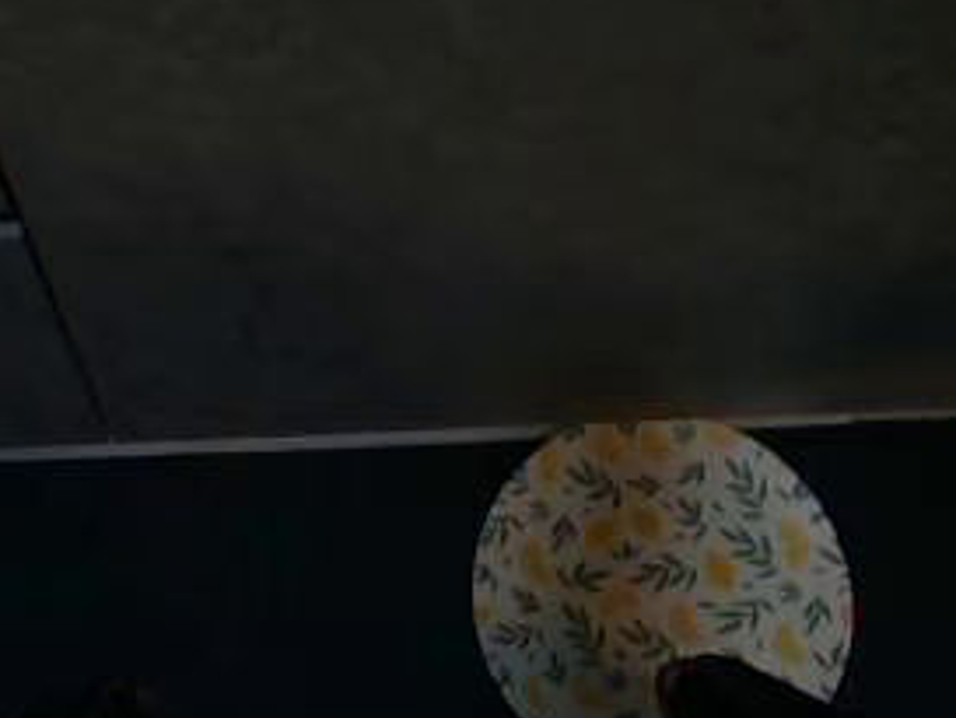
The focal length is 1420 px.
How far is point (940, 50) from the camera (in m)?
0.327
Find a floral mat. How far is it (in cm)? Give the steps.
Pixel: (663, 597)
Opposite edges: (492, 678), (817, 498)
Apparent size = √((817 - 492)² + (678 - 498)²) = 372 px
True size ≈ 19.1 cm
Distance from the camera = focal length · true size / apparent size = 1420 · 19.1 / 372 = 72.9 cm
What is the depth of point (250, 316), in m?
0.485
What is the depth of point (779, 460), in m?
0.727
